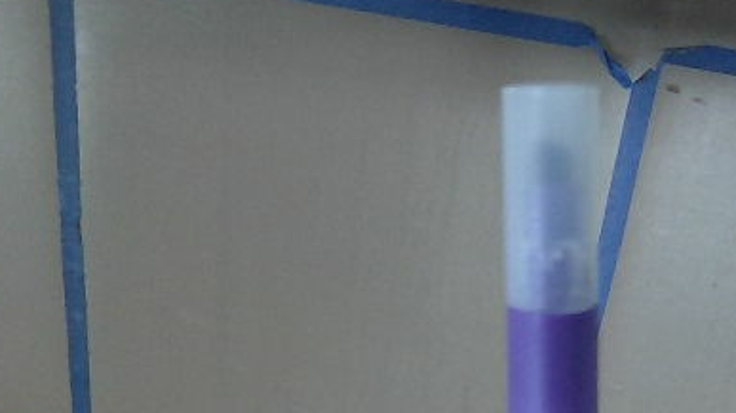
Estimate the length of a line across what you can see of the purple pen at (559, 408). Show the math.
True size ≈ 1.5 cm
Edges: (510, 408), (596, 408)
Size in the image = 596 − 510 = 86 px
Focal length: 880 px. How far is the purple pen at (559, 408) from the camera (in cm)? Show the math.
Depth = focal length × true size / size in the image = 880 × 1.5 / 86 = 15.3 cm
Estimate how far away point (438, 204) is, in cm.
38.4
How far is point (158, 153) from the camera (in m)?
0.381
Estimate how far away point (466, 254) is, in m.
0.393
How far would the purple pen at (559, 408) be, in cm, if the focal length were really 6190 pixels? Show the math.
Depth = focal length × true size / size in the image = 6190 × 1.5 / 86 = 108.0 cm
